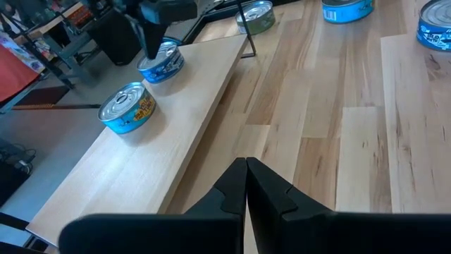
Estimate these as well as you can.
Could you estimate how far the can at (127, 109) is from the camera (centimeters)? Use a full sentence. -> The can at (127, 109) appears at a camera distance of 33.2 centimeters.
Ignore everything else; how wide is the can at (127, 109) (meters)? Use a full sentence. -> A grasp on the can at (127, 109) requires a jaw opening of about 0.076 meters.
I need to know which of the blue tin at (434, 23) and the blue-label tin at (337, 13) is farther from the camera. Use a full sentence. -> Ranking the blue tin at (434, 23) and the blue-label tin at (337, 13) by depth, the farther comes out as the blue-label tin.
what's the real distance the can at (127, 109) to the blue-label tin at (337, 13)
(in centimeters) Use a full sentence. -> The distance of the can at (127, 109) from the blue-label tin at (337, 13) is about 38.1 centimeters.
